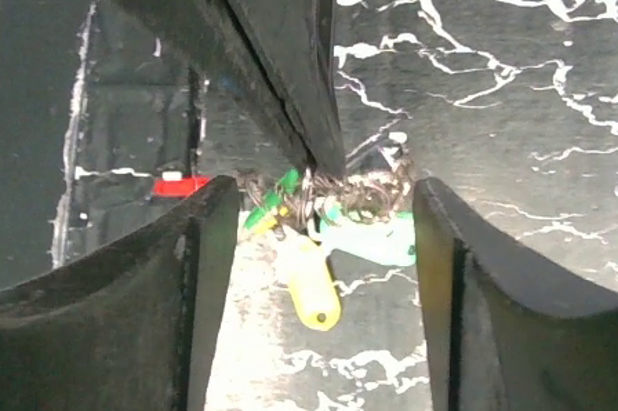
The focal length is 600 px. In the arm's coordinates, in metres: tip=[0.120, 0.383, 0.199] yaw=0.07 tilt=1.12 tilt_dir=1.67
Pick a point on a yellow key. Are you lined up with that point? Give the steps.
Yellow key: at (311, 280)
Spot straight below the gripper: (350, 232)
Offset right in the image ~ -0.020 m
Offset up in the image ~ -0.026 m
Image right, in the arm's axes = (cos(yaw), sin(yaw)) = (cos(0.07), sin(0.07)) = (0.998, 0.070)
Image up, in the arm's axes = (-sin(yaw), cos(yaw)) = (-0.070, 0.998)
Move = offset right * image right + offset up * image up = -0.020 * (0.998, 0.070) + (-0.026) * (-0.070, 0.998) = (-0.018, -0.027) m
Goal = tip + move = (0.120, 0.383) + (-0.018, -0.027) = (0.102, 0.356) m
Distance to move = sqrt((-0.018)**2 + (-0.027)**2) = 0.032 m
Lined up (within 0.02 m)? 0.032 >= 0.02, so no
